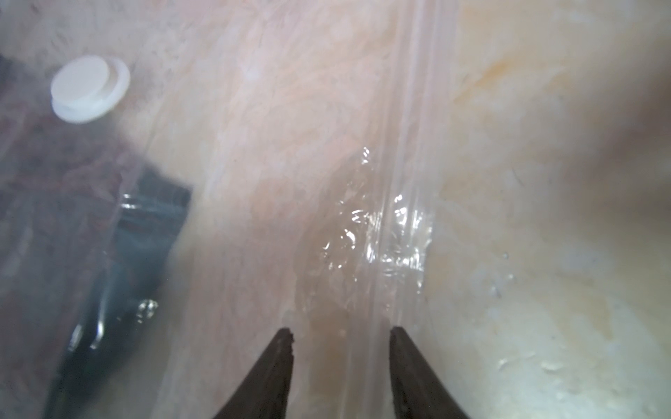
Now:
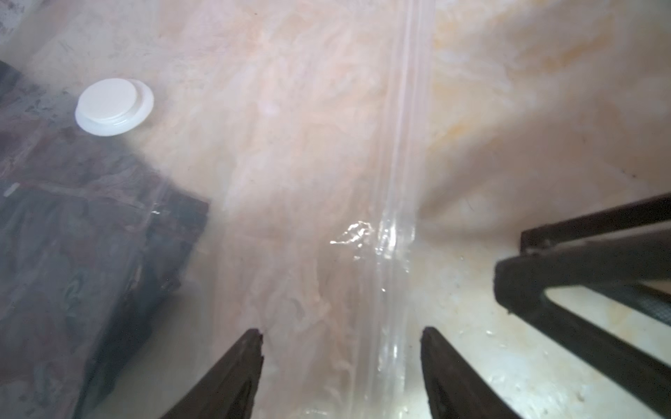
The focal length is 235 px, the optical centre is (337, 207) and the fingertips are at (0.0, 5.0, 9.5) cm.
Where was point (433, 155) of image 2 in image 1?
[462, 110]
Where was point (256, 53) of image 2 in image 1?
[240, 10]
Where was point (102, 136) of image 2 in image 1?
[77, 122]
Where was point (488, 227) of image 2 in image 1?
[548, 209]
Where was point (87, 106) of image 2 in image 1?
[60, 90]
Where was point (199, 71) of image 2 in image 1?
[180, 39]
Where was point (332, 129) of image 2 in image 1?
[327, 91]
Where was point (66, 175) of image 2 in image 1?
[44, 167]
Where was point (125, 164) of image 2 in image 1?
[101, 151]
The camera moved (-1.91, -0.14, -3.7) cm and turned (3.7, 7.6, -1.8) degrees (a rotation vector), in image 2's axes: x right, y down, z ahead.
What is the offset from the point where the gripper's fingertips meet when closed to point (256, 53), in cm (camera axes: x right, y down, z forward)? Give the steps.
Match in image 1: (240, 10)
Lens distortion: small
With the camera's turn undone = (240, 10) rotated by (-3.7, -7.6, 1.8) degrees = (214, 20)
Shift in x = 214 - 256 = -42 px
Pixels from centre = 214 - 337 = -123 px
Depth = (focal length * move right - pixels from centre * move ahead) / shift = (235 * (-1.91) - (-123) * (-3.7)) / (-42) = (-448.85 - 455.1) / (-42) = -903.95 / (-42) = 21.5 cm
Right of the camera ~ -7.5 cm
Down from the camera ~ -13.2 cm
From the fingertips = (right, down, depth) - fingertips = (-7.5, -13.2, 21.5) - (0.0, 5.0, 9.5) = (-7.5, -18.2, 12.0) cm
Between the fingers? no
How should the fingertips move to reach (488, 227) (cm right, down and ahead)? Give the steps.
Match in image 1: (548, 209)
Lens distortion: small
With the camera's turn undone = (548, 209) rotated by (-3.7, -7.6, 1.8) degrees = (498, 229)
Shift in x = 498 - 488 = 10 px
Pixels from centre = 498 - 337 = 161 px
Depth = (focal length * move right - pixels from centre * move ahead) / shift = (235 * (-1.91) - 161 * (-3.7)) / 10 = (-448.85 - (-595.7)) / 10 = 146.85 / 10 = 14.7 cm
Right of the camera = (x - centre x) * depth / focal length = (488 - 337) * 14.7 / 235 = 9.4 cm
Down from the camera = (y - centre y) * depth / focal length = (227 - 207) * 14.7 / 235 = 1.3 cm
From the fingertips = (right, down, depth) - fingertips = (9.4, 1.3, 14.7) - (0.0, 5.0, 9.5) = (9.4, -3.7, 5.2) cm
Between the fingers? no
